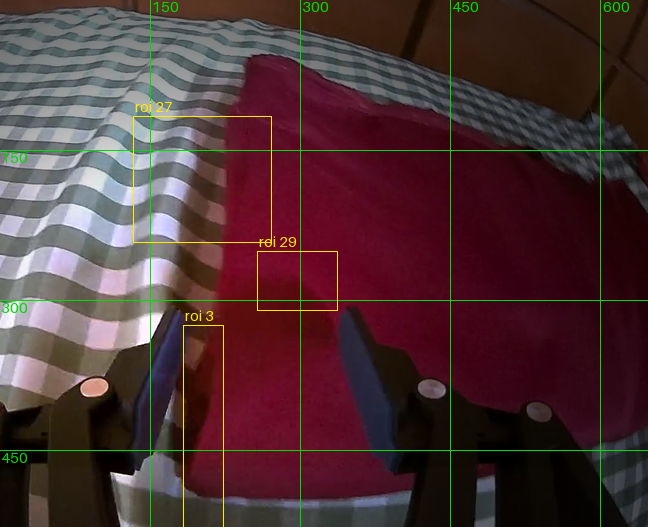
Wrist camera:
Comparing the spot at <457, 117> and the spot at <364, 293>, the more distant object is the spot at <457, 117>.
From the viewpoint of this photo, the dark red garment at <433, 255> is 186 mm away.
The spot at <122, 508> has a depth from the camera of 98 mm.
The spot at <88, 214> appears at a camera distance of 170 mm.
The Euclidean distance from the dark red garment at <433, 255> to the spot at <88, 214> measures 179 mm.
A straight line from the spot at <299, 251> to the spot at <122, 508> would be 126 mm long.
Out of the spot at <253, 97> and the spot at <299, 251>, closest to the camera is the spot at <299, 251>.
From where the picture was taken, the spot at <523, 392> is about 156 mm away.
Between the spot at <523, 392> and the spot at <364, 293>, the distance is 93 mm.
